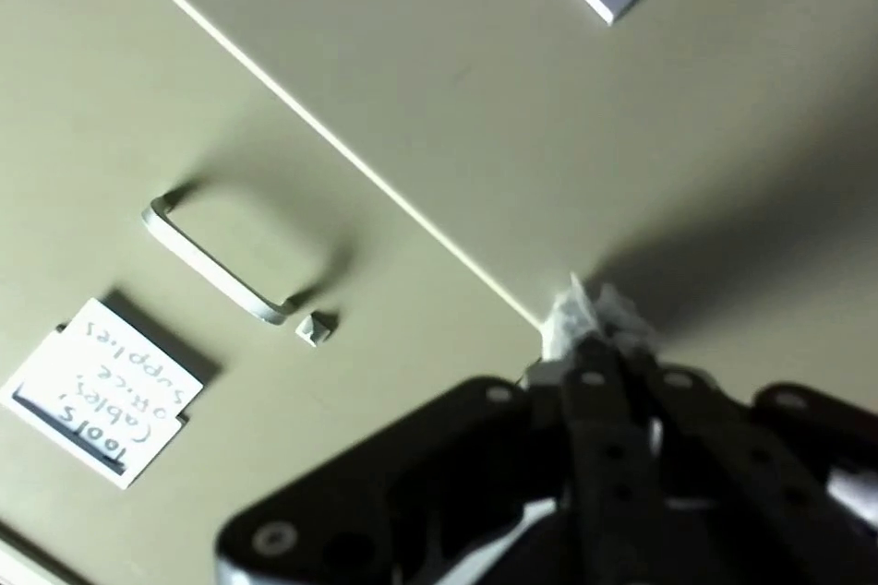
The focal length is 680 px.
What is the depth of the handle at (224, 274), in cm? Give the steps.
Real size ~ 9.1 cm
Endpoints: (148, 206), (280, 324)
Size in the image = sqrt((280 - 148)**2 + (324 - 206)**2) = 177 px
Depth = focal length * real size / size in the image = 680 * 9.1 / 177 = 35.0 cm
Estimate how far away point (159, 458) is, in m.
0.422
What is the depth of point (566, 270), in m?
0.186
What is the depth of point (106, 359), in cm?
39.8
